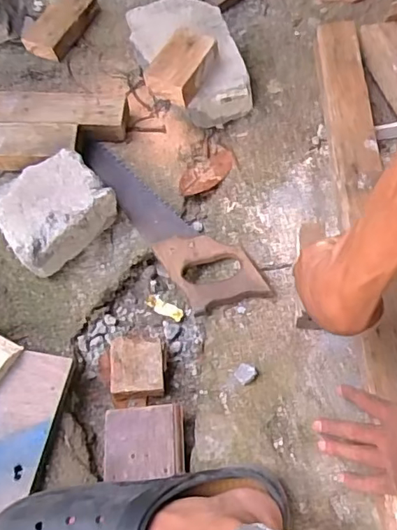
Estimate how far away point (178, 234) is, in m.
0.674
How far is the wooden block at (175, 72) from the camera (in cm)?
69.3
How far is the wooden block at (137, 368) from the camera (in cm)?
62.5
